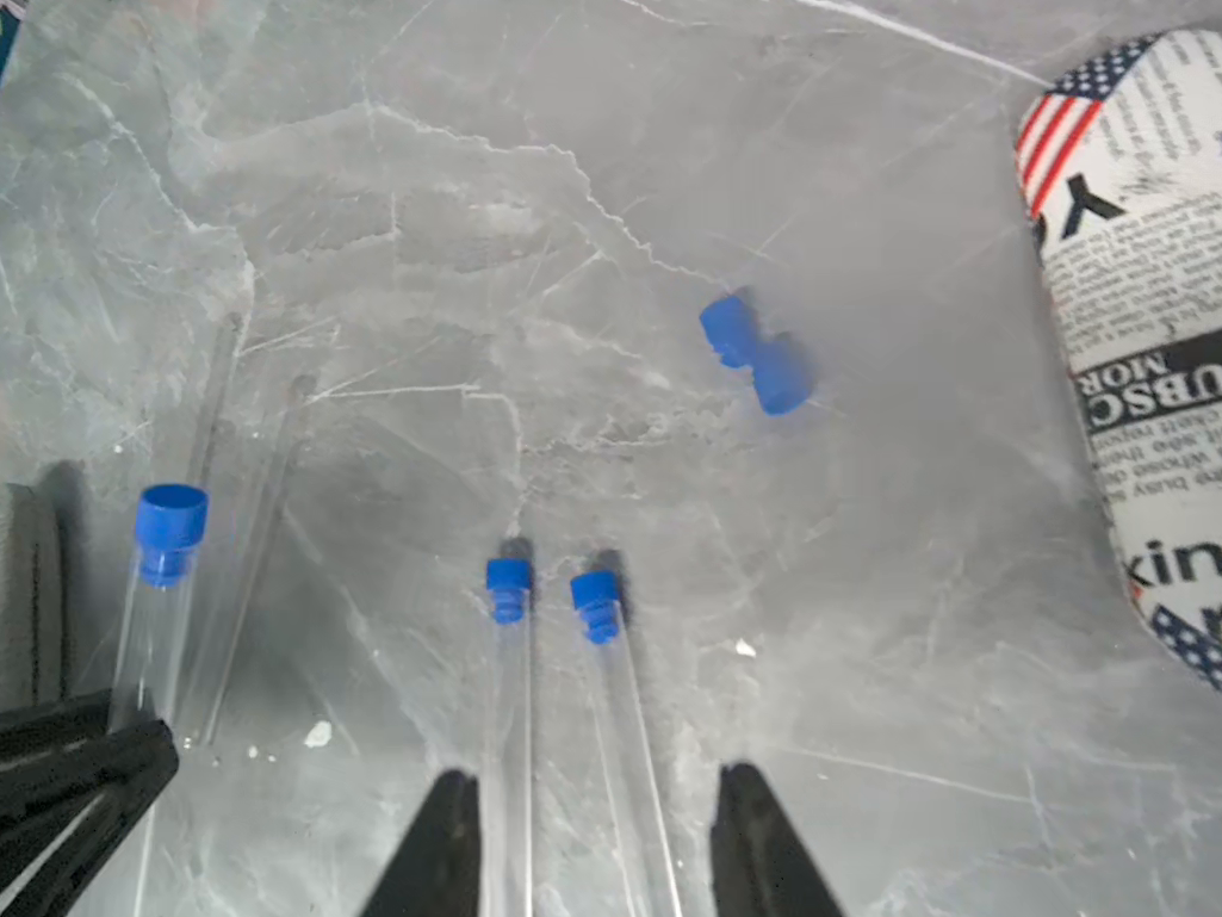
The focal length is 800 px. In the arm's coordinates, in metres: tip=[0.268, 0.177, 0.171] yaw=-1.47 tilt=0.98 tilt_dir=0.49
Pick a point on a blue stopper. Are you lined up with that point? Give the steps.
Blue stopper: pixel (731, 324)
Going straight down, the gripper lands at: (860, 769)
Gap right in the image ~ -0.022 m
Gap up in the image ~ 0.127 m
Image right, in the arm's axes = (cos(yaw), sin(yaw)) = (cos(-1.47), sin(-1.47)) = (0.101, -0.995)
Image up, in the arm's axes = (-sin(yaw), cos(yaw)) = (0.995, 0.101)
Move = gap right * image right + gap up * image up = -0.022 * (0.101, -0.995) + 0.127 * (0.995, 0.101) = (0.124, 0.035) m
New position = tip + move = (0.268, 0.177) + (0.124, 0.035) = (0.392, 0.212) m
Distance to move = sqrt(0.124**2 + 0.035**2) = 0.129 m
Lined up (within 0.02 m)? 0.129 >= 0.02, so no
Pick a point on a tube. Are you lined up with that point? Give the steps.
Tube: pixel (644, 846)
Going straight down, the gripper lands at: (860, 769)
Gap right in the image ~ -0.066 m
Gap up in the image ~ -0.021 m
Image right, in the arm's axes = (cos(yaw), sin(yaw)) = (cos(-1.47), sin(-1.47)) = (0.101, -0.995)
Image up, in the arm's axes = (-sin(yaw), cos(yaw)) = (0.995, 0.101)
Move = gap right * image right + gap up * image up = -0.066 * (0.101, -0.995) + (-0.021) * (0.995, 0.101) = (-0.028, 0.064) m
New position = tip + move = (0.268, 0.177) + (-0.028, 0.064) = (0.240, 0.241) m
Distance to move = sqrt((-0.028)**2 + 0.064**2) = 0.070 m
Lined up (within 0.02 m)? 0.070 >= 0.02, so no
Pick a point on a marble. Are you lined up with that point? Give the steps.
Marble: pixel (627, 36)
Going straight down, the gripper lands at: (860, 769)
Gap right in the image ~ -0.063 m
Gap up in the image ~ 0.271 m
Image right, in the arm's axes = (cos(yaw), sin(yaw)) = (cos(-1.47), sin(-1.47)) = (0.101, -0.995)
Image up, in the arm's axes = (-sin(yaw), cos(yaw)) = (0.995, 0.101)
Move = gap right * image right + gap up * image up = -0.063 * (0.101, -0.995) + 0.271 * (0.995, 0.101) = (0.263, 0.090) m
New position = tip + move = (0.268, 0.177) + (0.263, 0.090) = (0.531, 0.267) m
Distance to move = sqrt(0.263**2 + 0.090**2) = 0.278 m
Lined up (within 0.02 m)? 0.278 >= 0.02, so no
